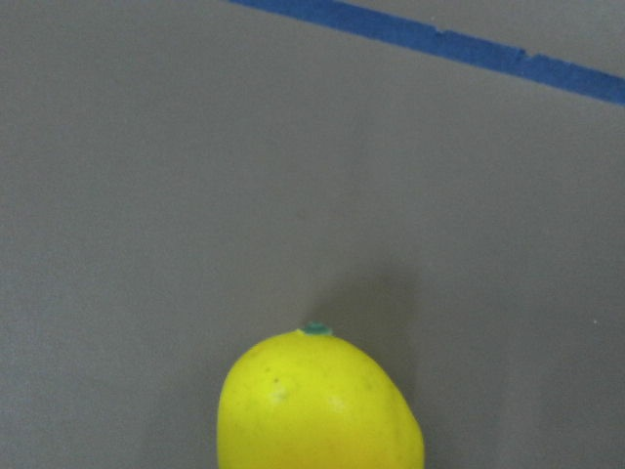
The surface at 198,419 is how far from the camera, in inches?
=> Approximately 6.6 in
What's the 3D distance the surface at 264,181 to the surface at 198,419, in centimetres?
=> Approximately 9.1 cm
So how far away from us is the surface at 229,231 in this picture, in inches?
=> Approximately 6.4 in
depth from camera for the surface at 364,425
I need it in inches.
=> Approximately 4.8 in
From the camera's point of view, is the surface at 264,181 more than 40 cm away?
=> No
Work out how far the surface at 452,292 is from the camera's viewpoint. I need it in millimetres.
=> Approximately 163 mm
